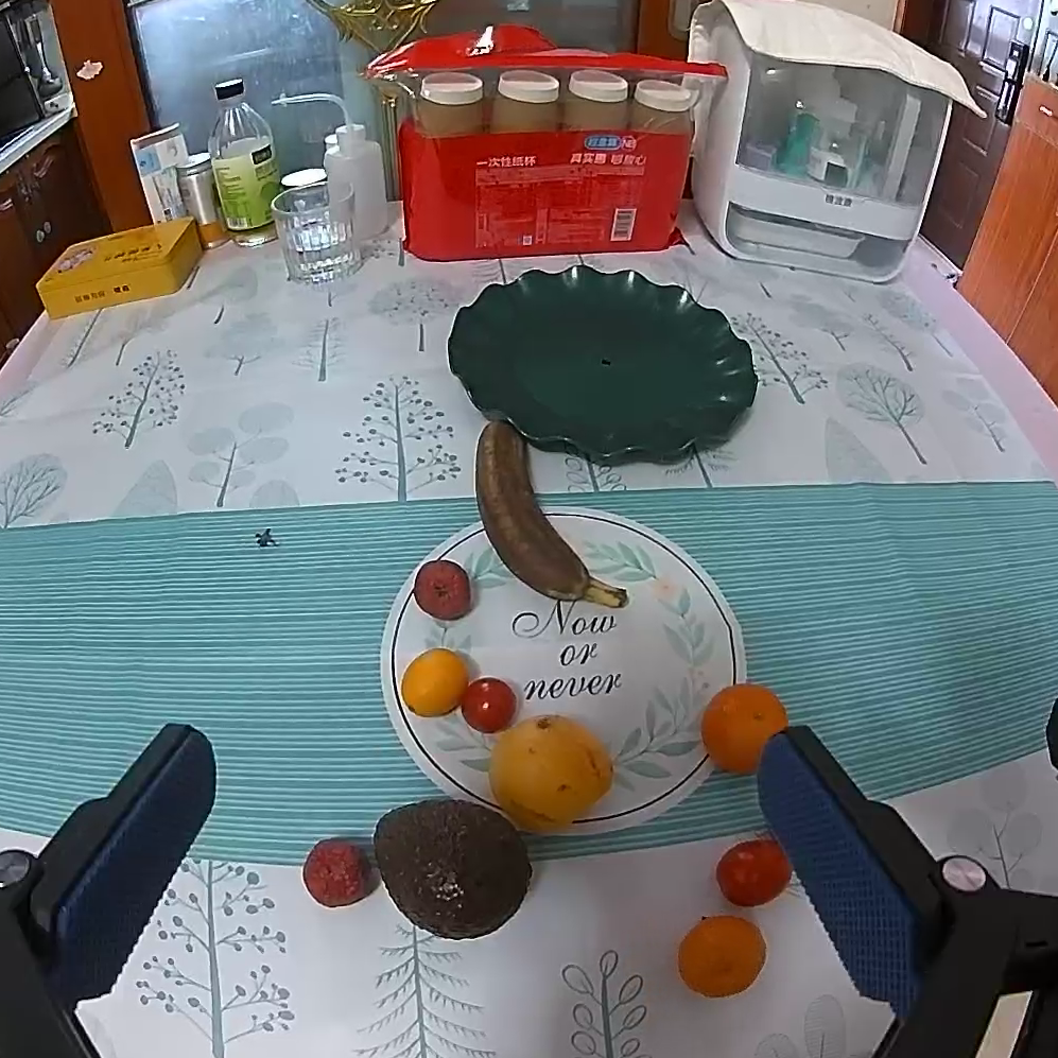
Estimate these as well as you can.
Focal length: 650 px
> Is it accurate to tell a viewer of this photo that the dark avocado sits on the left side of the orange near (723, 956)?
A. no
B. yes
B.
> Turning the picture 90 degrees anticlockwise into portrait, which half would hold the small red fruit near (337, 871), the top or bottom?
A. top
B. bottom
B.
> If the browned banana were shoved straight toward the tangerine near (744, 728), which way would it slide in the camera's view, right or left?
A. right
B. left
A.
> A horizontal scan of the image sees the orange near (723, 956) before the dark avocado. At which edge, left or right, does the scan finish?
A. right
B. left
B.
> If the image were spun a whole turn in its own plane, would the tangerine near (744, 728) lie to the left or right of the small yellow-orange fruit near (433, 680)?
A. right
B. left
A.
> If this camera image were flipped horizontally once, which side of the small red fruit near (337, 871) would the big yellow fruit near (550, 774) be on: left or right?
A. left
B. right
A.
